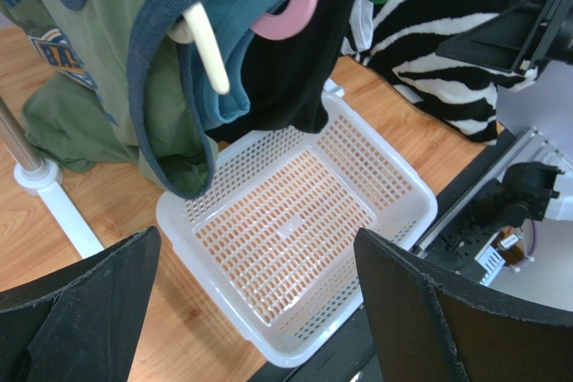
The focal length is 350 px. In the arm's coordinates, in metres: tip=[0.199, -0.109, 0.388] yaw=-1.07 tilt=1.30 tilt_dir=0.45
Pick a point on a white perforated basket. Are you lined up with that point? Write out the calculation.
White perforated basket: pixel (176, 229)
Going straight down, the gripper lands at: (205, 312)
Offset right in the image: about -0.047 m
Offset up in the image: about 0.087 m
Image right, in the arm's axes = (cos(yaw), sin(yaw)) = (cos(-1.07), sin(-1.07)) = (0.480, -0.877)
Image up, in the arm's axes = (-sin(yaw), cos(yaw)) = (0.877, 0.480)
Move = offset right * image right + offset up * image up = -0.047 * (0.480, -0.877) + 0.087 * (0.877, 0.480) = (0.054, 0.083) m
New position = tip + move = (0.199, -0.109) + (0.054, 0.083) = (0.253, -0.026) m
Length of the move = sqrt(0.054^2 + 0.083^2) = 0.099 m
Lined up (within 0.02 m)? 0.099 >= 0.02, so no
